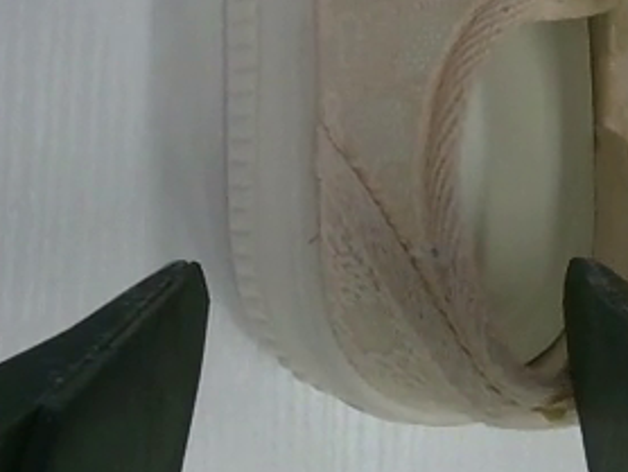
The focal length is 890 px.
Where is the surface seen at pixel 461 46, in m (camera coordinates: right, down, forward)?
(0.023, -0.030, 0.135)

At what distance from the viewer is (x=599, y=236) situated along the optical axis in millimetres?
177

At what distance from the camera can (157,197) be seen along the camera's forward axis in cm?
20.1

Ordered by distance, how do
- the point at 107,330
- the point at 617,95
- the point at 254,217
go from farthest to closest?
1. the point at 254,217
2. the point at 617,95
3. the point at 107,330

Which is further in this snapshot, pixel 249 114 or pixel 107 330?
pixel 249 114

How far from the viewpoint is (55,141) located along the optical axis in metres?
0.19

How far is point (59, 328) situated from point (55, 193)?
0.03m

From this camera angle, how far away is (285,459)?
22.3cm

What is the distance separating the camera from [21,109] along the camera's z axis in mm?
189

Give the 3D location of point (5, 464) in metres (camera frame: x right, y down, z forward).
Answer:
(-0.026, 0.019, 0.078)

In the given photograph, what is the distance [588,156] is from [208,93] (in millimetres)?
85

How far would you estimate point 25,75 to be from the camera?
0.615ft

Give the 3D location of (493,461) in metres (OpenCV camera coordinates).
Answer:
(0.049, 0.062, 0.243)

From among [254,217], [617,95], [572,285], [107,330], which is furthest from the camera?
[254,217]

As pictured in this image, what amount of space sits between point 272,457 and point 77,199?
0.08m

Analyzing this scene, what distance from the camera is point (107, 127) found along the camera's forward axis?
195mm

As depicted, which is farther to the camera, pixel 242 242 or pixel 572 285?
pixel 242 242

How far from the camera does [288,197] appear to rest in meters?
0.17

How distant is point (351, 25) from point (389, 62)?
1.1 centimetres

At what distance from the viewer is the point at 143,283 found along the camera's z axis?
0.14 m

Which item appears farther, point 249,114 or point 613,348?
point 249,114

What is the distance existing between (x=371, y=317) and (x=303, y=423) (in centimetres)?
7.4
